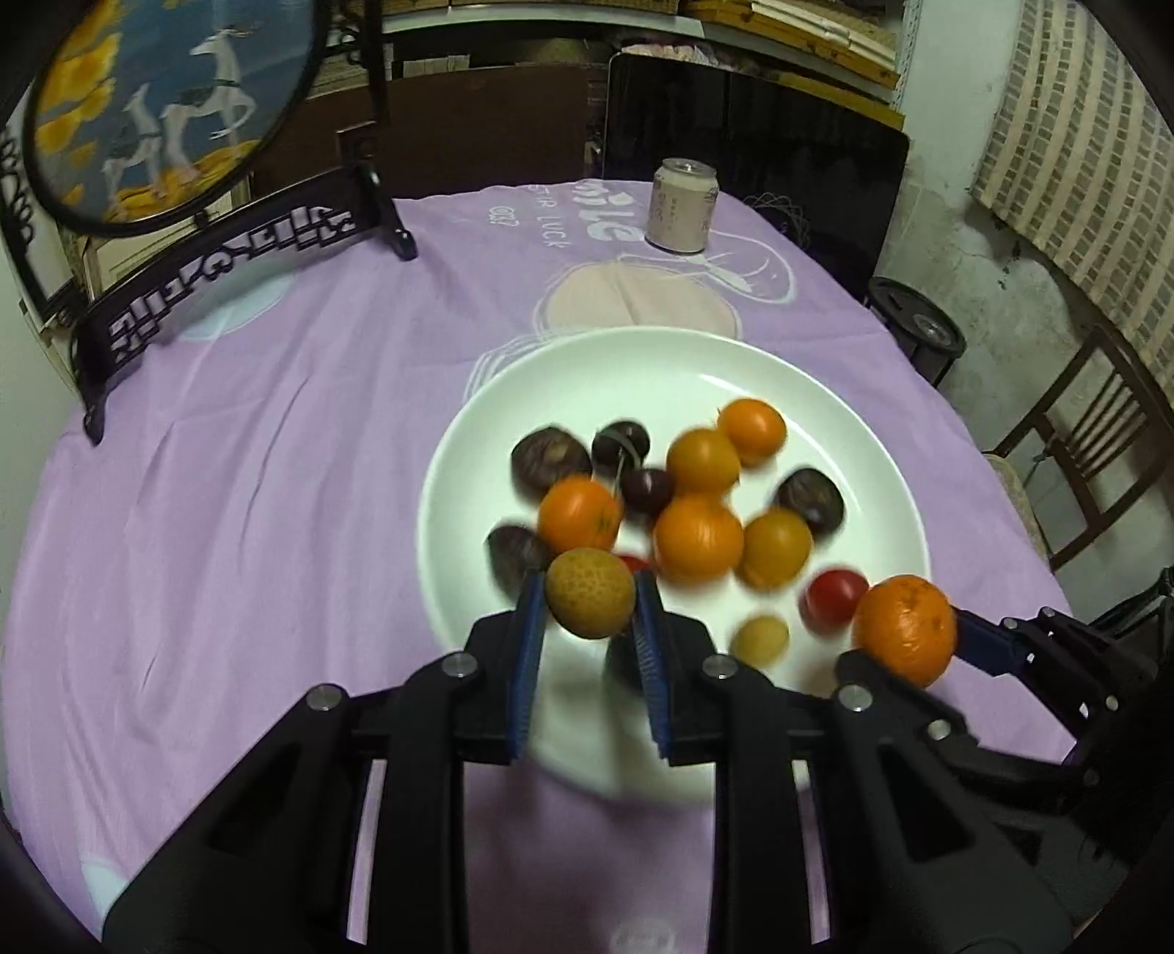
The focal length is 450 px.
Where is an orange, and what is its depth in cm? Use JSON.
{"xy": [907, 627], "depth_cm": 11.6}
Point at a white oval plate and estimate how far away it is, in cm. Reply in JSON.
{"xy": [670, 379], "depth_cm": 27.1}
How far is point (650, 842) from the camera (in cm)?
13.6
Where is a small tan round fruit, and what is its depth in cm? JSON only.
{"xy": [588, 584], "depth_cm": 11.0}
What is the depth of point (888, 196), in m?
0.995
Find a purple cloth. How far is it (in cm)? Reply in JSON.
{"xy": [218, 561], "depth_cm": 18.2}
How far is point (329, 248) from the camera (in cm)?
38.6
